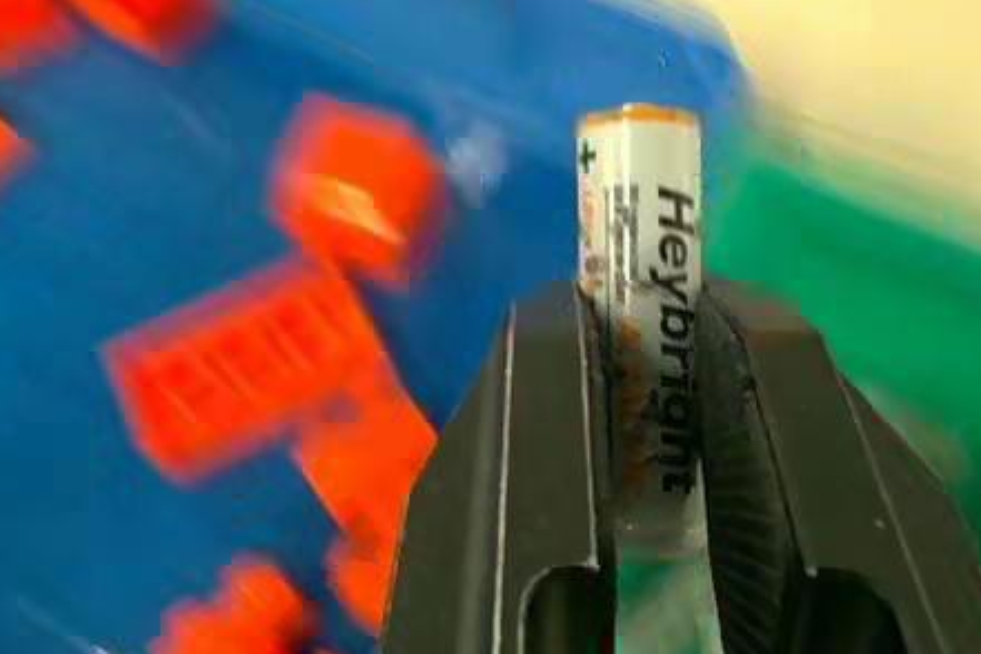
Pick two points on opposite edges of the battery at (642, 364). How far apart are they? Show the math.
Actual size ≈ 4.5 cm
Opposite edges: (638, 105), (646, 554)
Apparent size = √((646 − 638)² + (554 − 105)²) = 449 px
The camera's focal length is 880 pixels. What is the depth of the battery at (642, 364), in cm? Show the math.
Distance from the camera = focal length × actual size ÷ apparent size = 880 × 4.5 ÷ 449 = 8.8 cm
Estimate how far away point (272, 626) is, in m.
0.178
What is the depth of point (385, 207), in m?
0.219
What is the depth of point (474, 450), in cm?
6.8
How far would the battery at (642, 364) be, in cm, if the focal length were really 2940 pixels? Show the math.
Distance from the camera = focal length × actual size ÷ apparent size = 2940 × 4.5 ÷ 449 = 29.5 cm
